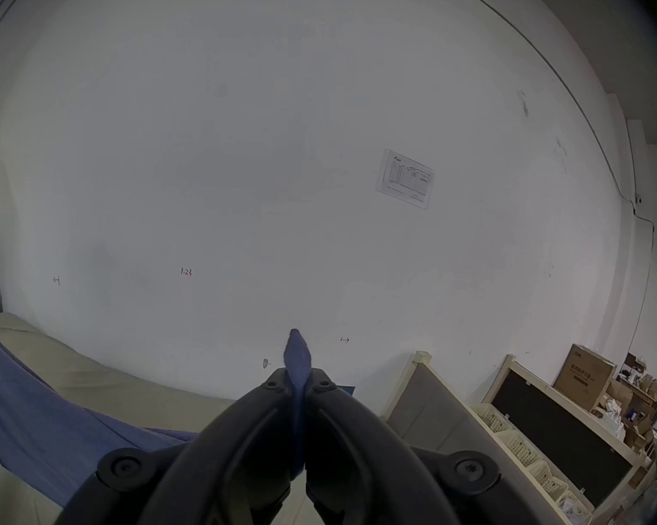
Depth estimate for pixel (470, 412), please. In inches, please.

23.0 inches

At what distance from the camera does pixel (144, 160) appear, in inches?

24.2 inches

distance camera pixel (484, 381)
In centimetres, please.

117.5 centimetres

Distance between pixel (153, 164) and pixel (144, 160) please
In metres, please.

0.043 metres

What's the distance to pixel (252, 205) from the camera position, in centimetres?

73.2 centimetres

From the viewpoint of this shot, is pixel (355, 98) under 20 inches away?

no

